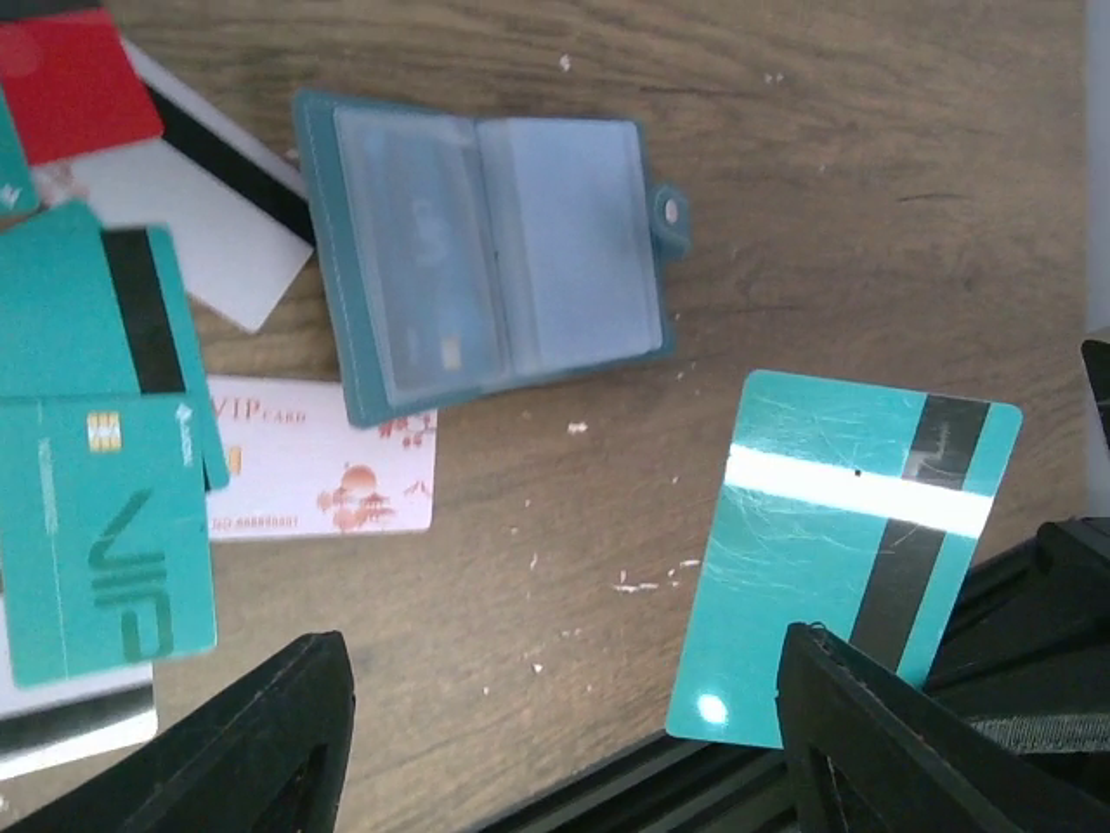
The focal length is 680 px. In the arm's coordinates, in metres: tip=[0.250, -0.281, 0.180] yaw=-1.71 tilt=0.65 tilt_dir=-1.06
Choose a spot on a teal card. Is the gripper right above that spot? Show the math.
Teal card: pixel (861, 486)
Where the gripper would land: (316, 499)
Offset right in the image ~ 0.070 m
Offset up in the image ~ 0.019 m
Image right, in the arm's axes = (cos(yaw), sin(yaw)) = (cos(-1.71), sin(-1.71)) = (-0.139, -0.990)
Image up, in the arm's axes = (-sin(yaw), cos(yaw)) = (0.990, -0.139)
Move = offset right * image right + offset up * image up = 0.070 * (-0.139, -0.990) + 0.019 * (0.990, -0.139) = (0.009, -0.072) m
Target = tip + move = (0.250, -0.281) + (0.009, -0.072) = (0.259, -0.353) m
Distance to move = sqrt(0.009**2 + (-0.072)**2) = 0.073 m
Lined up (within 0.02 m)? 0.073 >= 0.02, so no
